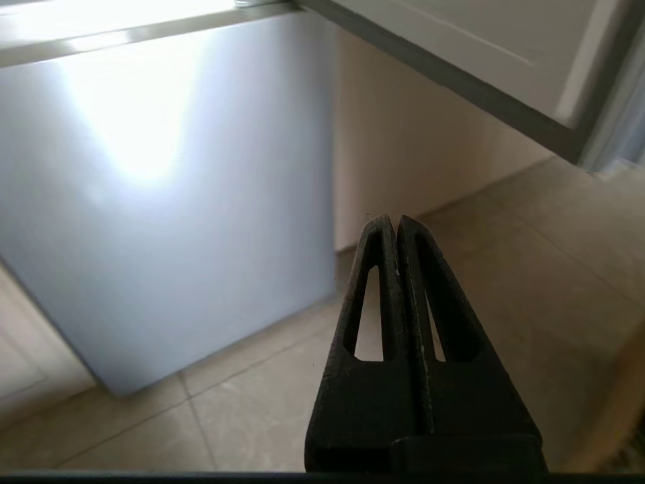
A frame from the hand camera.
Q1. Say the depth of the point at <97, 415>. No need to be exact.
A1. around 1058 mm

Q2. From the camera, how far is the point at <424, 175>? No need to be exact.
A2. around 1241 mm

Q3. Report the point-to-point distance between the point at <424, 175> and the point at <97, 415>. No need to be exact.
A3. around 1036 mm

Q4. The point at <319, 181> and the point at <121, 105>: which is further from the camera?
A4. the point at <319, 181>

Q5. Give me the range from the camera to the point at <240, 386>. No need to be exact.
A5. around 1095 mm

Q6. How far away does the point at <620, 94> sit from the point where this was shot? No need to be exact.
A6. around 306 mm

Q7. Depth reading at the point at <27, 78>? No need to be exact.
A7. around 589 mm

